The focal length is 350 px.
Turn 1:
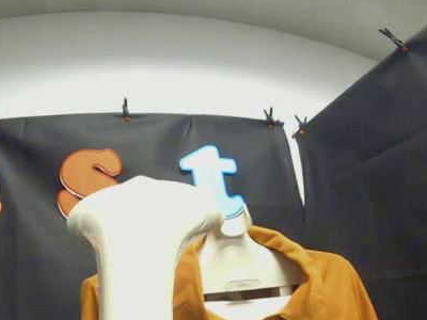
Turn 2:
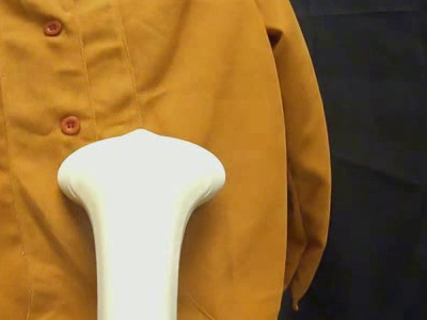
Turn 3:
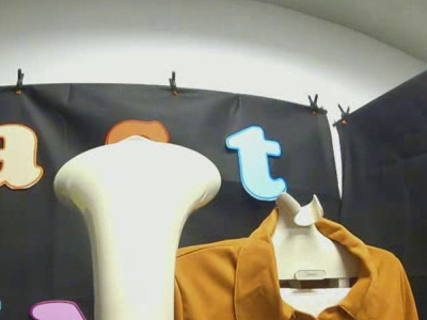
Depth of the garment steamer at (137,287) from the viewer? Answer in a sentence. The camera is 0.11m from the garment steamer at (137,287).
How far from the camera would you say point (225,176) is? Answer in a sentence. That's 1.11m.
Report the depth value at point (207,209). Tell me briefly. Around 1.03m.
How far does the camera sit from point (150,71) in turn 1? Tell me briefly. Maybe 1.42m.
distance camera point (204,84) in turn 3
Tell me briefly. Approximately 1.27m.
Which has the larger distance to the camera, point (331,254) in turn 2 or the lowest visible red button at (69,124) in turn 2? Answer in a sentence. Point (331,254) in turn 2 is deeper.
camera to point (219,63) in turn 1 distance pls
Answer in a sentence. I'd estimate 1.62m.
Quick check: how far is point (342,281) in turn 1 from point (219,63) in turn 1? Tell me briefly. Just about 1.38m.
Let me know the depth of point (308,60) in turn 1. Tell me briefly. About 1.98m.
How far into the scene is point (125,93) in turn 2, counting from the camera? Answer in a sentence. It's about 0.26m away.
